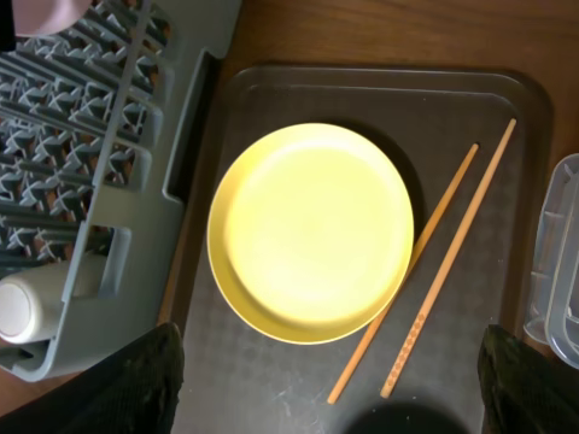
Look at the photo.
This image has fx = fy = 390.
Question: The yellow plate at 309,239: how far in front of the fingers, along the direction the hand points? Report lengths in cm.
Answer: About 23.3 cm

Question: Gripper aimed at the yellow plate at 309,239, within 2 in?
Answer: Nope

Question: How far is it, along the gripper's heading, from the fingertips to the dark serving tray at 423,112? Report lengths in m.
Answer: About 0.263 m

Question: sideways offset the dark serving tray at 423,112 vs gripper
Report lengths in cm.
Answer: 8.0 cm to the right

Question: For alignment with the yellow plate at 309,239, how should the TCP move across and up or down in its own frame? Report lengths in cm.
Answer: 1.6 cm to the left, then 9.1 cm down

